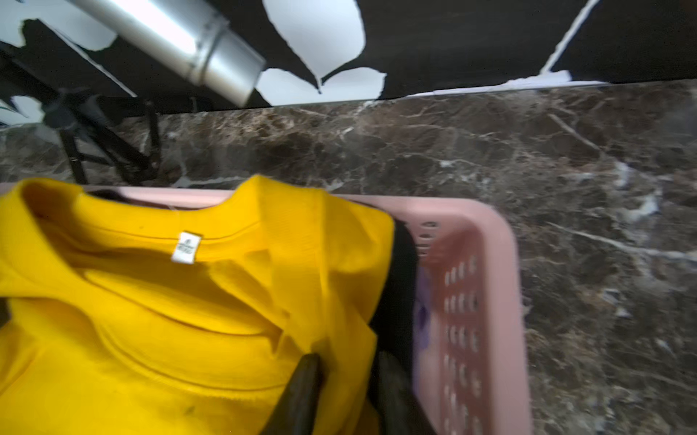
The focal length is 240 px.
How far apart are the jaw tips and the white neck label?

11.0 cm

